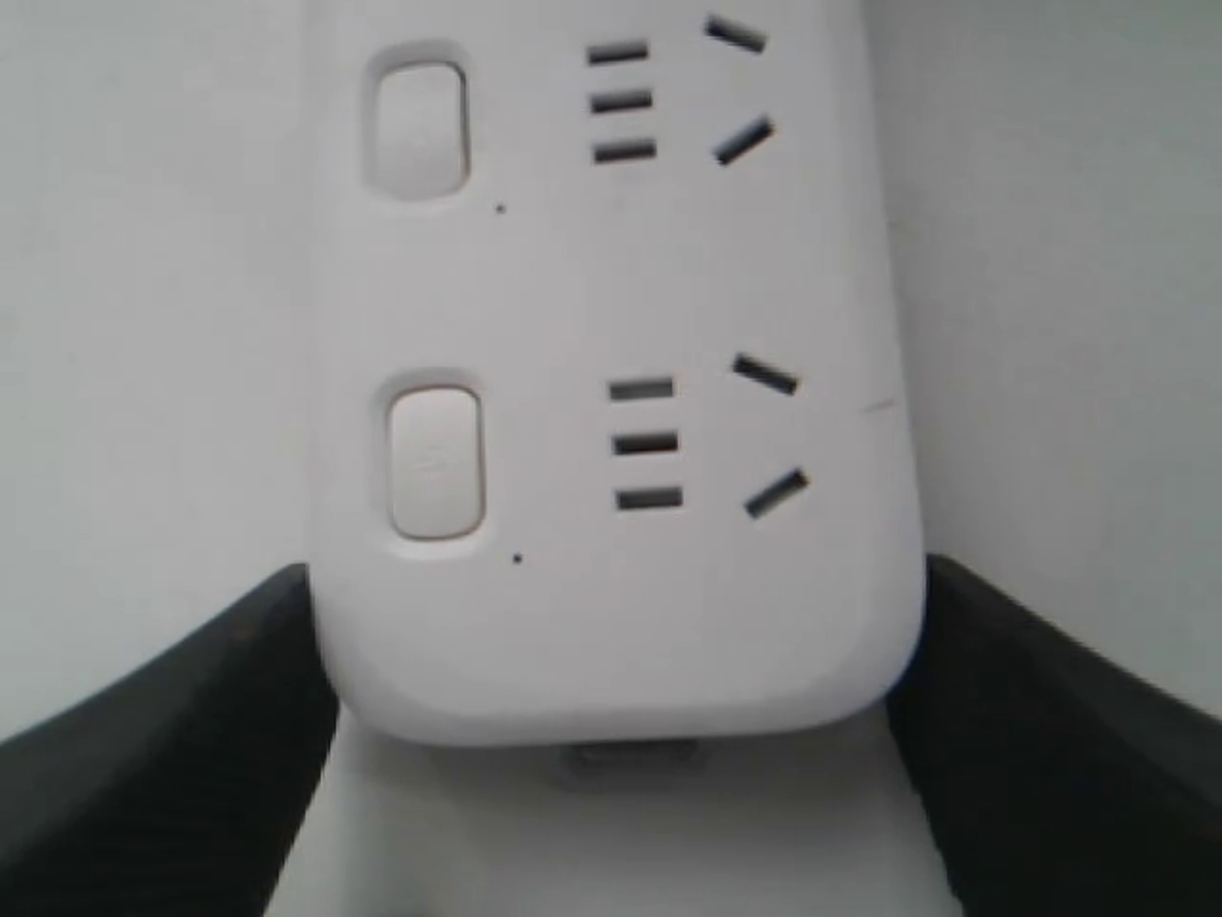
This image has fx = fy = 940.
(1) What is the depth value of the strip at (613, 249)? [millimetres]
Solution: 106 mm, roughly.
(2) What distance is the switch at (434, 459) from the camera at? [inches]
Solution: Approximately 4 in.
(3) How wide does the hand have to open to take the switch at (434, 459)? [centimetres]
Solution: Approximately 1 cm.
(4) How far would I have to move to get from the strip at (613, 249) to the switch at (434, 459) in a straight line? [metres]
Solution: My estimate is 0.03 m.
